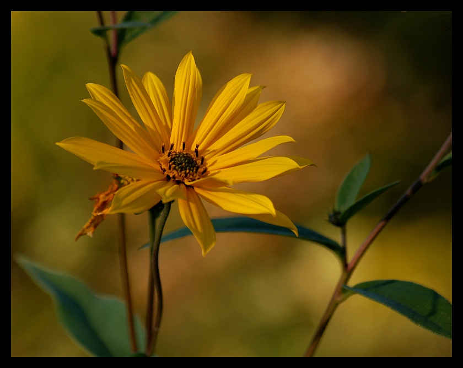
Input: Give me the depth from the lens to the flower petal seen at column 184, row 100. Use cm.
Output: About 18 centimetres
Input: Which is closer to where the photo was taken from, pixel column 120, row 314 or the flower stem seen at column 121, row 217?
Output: The flower stem seen at column 121, row 217
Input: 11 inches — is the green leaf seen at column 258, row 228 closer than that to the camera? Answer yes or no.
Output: Yes
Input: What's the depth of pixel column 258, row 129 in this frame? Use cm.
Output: About 18 centimetres
